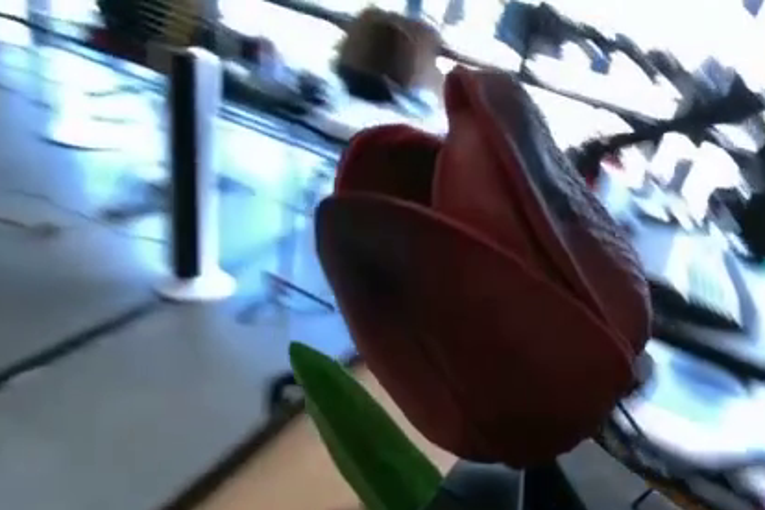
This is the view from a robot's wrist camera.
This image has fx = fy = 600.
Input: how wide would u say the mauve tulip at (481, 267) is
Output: 4.6 centimetres.
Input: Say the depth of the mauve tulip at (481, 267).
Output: 8.6 centimetres.
